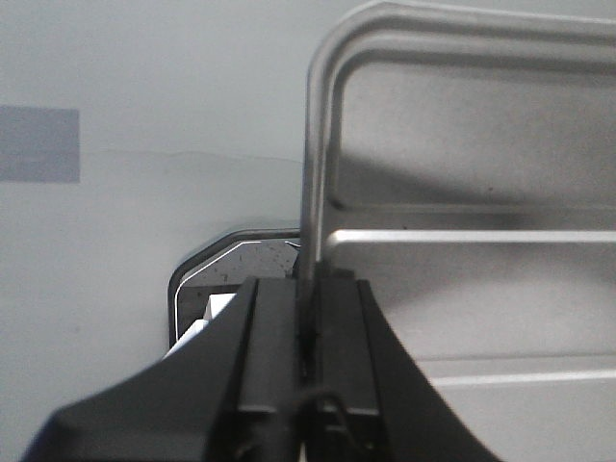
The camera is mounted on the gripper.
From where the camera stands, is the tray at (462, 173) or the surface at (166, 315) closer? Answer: The tray at (462, 173)
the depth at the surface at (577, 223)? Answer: 16.4 centimetres
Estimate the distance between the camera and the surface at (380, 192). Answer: 14.9 centimetres
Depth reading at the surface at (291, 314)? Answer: 10.9 centimetres
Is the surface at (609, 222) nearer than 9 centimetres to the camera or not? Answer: No
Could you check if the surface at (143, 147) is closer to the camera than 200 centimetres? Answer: Yes
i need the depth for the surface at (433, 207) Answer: 15.4 centimetres
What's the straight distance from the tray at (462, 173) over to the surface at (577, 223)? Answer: 4.8 centimetres
